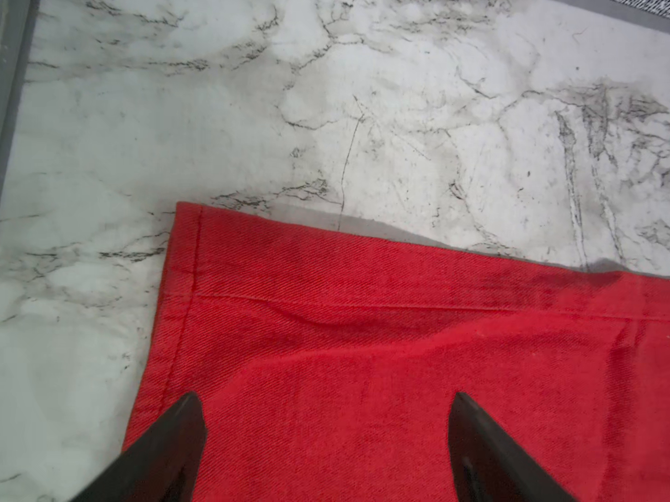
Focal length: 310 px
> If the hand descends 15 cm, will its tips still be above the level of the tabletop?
No
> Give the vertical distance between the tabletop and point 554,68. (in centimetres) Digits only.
0.0
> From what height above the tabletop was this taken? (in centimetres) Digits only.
17.5
